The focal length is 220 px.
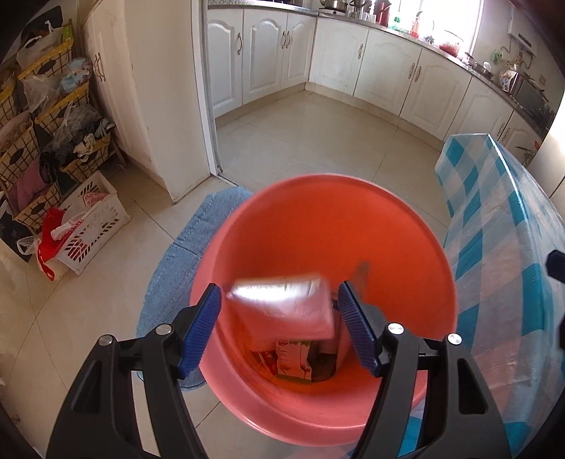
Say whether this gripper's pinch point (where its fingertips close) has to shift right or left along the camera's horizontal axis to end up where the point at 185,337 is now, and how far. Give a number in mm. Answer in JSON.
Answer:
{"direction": "left", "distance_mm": 35}

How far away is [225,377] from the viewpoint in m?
0.092

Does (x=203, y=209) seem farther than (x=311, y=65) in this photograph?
No

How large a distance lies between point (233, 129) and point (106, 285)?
102.6 centimetres

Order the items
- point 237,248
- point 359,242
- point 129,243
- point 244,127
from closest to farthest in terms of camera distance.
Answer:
point 237,248 < point 359,242 < point 129,243 < point 244,127

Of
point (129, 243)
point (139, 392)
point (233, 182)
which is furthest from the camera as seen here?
point (233, 182)

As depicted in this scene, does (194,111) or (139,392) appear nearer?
(139,392)

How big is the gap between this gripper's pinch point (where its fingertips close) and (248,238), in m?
0.056

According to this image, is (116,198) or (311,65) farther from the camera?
(311,65)

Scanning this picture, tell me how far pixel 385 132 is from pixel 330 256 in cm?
147.0

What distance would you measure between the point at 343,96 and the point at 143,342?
192.9 centimetres

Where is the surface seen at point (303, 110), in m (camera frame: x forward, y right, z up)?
(1.347, 0.166, 0.842)

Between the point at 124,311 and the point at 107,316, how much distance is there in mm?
81

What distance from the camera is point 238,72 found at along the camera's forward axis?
947 millimetres

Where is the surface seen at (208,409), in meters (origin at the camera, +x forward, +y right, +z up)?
(0.424, -0.198, -0.497)

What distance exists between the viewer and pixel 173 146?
0.666 m

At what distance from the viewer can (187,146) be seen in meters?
0.711

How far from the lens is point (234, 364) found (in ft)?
0.324

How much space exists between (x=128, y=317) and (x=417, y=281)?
2.515 ft

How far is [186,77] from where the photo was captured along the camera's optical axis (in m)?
0.511

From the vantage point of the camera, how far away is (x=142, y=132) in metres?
0.563

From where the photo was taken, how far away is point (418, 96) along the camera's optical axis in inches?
43.76

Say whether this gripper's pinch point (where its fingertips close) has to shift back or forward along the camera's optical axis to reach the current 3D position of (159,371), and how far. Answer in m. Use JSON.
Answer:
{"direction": "back", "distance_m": 0.081}

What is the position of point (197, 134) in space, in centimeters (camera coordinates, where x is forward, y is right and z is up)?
(71.1, -30.5, 35.9)

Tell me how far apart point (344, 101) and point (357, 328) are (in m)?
1.898

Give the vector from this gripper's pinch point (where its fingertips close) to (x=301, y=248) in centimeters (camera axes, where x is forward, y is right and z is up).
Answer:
(9.1, 2.2, 1.7)

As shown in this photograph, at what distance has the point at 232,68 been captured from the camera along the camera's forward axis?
892 millimetres
